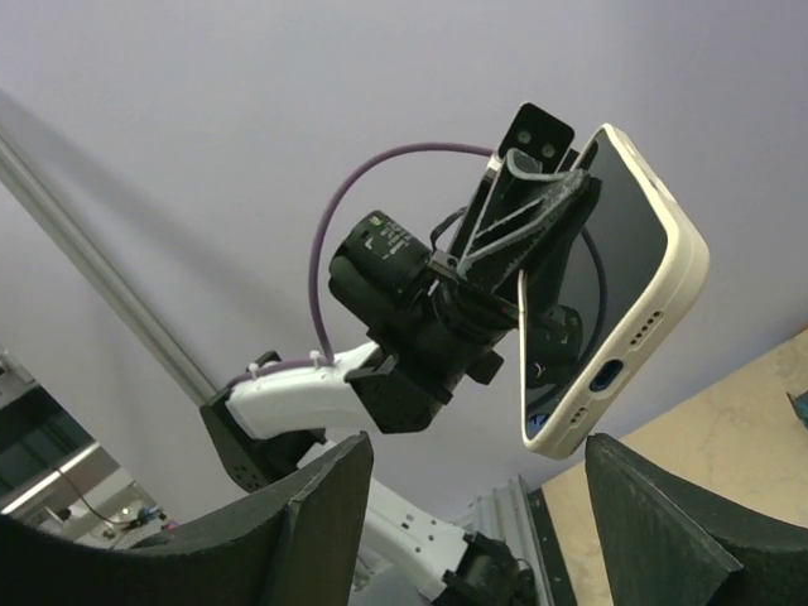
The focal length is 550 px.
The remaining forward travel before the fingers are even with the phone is 25 mm.
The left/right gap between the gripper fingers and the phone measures 35 mm right.
